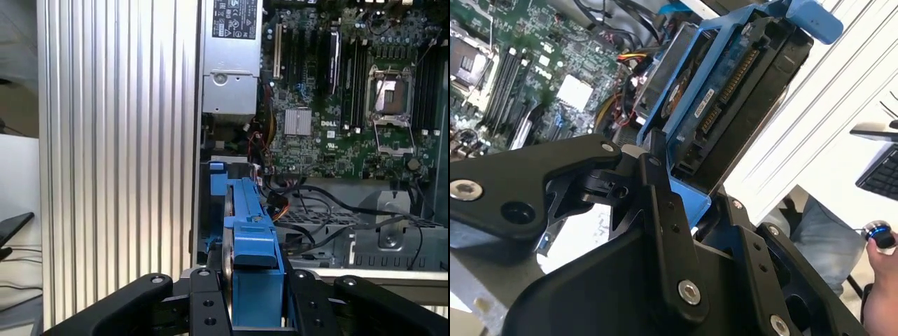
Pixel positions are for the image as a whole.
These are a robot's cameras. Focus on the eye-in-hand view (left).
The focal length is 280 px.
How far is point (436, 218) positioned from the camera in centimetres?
48.0

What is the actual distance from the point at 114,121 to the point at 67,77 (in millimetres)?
119

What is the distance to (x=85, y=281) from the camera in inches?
20.80

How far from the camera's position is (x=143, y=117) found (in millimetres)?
510

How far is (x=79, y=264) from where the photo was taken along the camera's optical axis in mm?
526

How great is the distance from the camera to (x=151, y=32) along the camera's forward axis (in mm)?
496

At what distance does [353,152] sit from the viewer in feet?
1.590

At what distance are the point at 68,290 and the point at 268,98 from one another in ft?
1.675

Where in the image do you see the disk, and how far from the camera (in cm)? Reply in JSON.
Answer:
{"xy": [254, 260], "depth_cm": 11.7}

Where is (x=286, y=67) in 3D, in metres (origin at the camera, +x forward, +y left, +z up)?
(0.469, -0.107, 0.177)

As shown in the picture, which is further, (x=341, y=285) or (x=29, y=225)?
(x=29, y=225)

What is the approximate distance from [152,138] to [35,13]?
461mm

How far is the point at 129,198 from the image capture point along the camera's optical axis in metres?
0.520

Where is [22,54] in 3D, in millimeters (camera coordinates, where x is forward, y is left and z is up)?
(674, 494, 289)

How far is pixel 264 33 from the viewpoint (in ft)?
1.521

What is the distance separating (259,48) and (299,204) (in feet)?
0.936

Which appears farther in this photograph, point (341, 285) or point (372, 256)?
point (372, 256)
